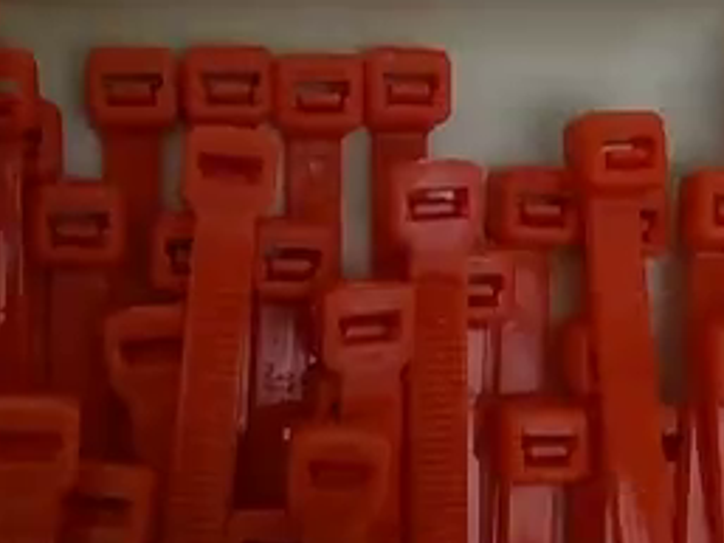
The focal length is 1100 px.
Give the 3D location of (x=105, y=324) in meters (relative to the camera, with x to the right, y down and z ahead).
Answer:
(-0.025, 0.005, 0.105)

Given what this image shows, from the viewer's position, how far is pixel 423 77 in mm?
115

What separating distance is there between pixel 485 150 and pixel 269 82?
0.080ft

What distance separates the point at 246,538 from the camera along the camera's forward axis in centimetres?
10.5

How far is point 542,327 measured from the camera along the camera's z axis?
0.118 meters

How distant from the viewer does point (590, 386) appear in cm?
11.5

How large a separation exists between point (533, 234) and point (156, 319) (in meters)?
0.040

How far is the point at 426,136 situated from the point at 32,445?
0.051m

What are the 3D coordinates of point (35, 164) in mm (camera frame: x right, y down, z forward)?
(-32, -10, 106)

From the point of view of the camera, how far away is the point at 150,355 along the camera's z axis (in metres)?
0.106

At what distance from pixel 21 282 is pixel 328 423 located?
32mm

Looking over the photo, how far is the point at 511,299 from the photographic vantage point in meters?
0.115

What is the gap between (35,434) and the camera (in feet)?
0.317

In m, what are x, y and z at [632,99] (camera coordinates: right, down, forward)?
(0.029, -0.018, 0.119)

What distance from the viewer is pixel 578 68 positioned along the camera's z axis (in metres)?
0.118

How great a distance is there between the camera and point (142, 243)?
0.110 meters

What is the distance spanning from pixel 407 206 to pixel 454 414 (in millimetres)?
21

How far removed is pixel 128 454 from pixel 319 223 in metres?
0.030
